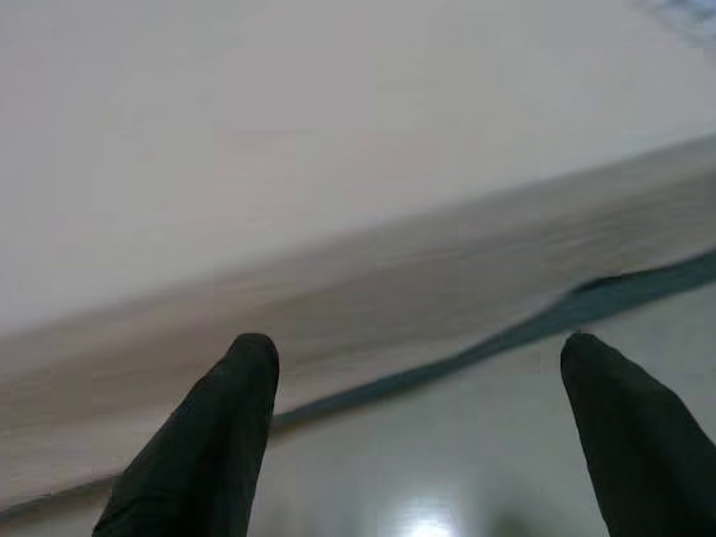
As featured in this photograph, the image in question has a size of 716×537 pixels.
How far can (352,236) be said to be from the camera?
0.370 meters

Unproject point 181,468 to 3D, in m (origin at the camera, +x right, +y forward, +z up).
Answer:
(-0.023, 0.067, -0.026)

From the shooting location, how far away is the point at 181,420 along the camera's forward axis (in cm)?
7.6

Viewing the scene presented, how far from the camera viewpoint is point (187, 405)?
0.080 metres

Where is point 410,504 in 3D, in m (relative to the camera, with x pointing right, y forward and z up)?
(0.067, 0.644, -0.299)

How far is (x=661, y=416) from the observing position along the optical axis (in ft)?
0.237

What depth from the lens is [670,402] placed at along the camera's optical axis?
0.075 meters

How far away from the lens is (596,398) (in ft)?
0.284

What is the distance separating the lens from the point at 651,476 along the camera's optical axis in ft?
0.221

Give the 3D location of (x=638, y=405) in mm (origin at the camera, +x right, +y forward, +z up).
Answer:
(42, 75, -21)

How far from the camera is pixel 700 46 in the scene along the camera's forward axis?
44.4 cm

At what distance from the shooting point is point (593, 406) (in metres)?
0.087
